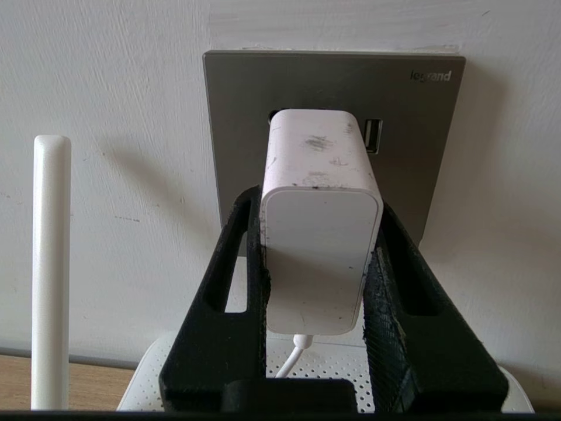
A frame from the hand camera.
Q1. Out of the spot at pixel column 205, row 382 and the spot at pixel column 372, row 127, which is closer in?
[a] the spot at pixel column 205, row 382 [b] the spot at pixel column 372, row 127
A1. a

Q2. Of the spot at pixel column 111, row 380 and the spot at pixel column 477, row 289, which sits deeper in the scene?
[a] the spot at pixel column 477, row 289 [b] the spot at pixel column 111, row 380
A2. b

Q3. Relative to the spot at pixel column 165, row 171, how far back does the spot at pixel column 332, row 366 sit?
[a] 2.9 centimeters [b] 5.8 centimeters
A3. a

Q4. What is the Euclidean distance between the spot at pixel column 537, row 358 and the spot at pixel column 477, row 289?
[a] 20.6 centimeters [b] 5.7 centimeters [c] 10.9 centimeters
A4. b

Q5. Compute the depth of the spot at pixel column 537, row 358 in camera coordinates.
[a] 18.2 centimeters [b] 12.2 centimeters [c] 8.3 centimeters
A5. a

